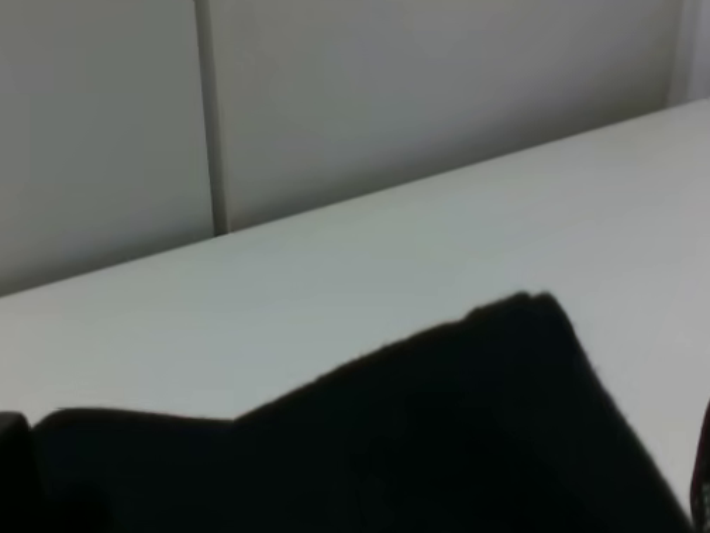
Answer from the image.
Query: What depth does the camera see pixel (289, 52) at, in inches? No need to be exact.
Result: 22 inches
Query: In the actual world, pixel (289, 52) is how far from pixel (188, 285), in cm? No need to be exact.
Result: 18 centimetres
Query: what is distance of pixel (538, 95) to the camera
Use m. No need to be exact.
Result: 0.75 metres
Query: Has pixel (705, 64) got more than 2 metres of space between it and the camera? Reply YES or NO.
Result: NO
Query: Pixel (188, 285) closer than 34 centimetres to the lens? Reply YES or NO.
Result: NO
